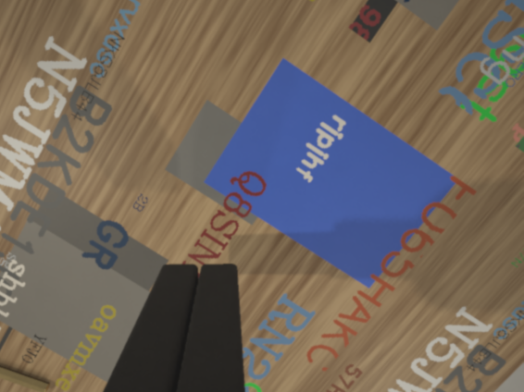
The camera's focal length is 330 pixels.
| end effector approach distance the surface at x=406, y=173 | 2 centimetres |
| closer object to fingertips the surface at x=305, y=21 vs the surface at x=268, y=226 | the surface at x=268, y=226 |
| the hex key seen at x=1, y=373 alignment move from the gripper axis | left by 9 centimetres and down by 6 centimetres |
| Up or down in image to aim the fingers at the surface at x=406, y=173 | up |
